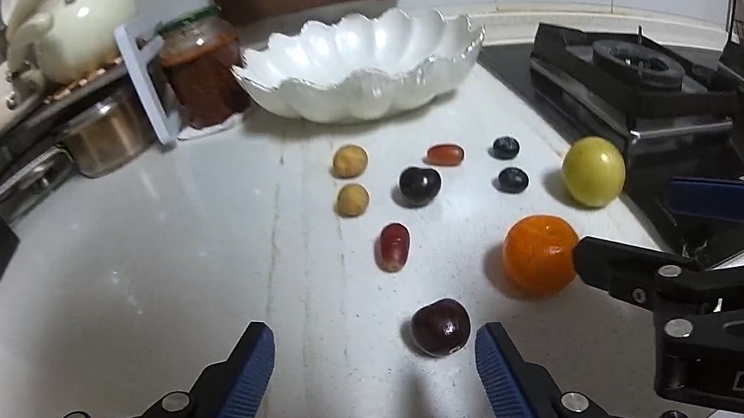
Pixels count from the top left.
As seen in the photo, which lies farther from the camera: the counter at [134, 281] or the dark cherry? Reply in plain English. The counter, by depth.
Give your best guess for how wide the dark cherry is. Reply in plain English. Close to 2.9 centimetres.
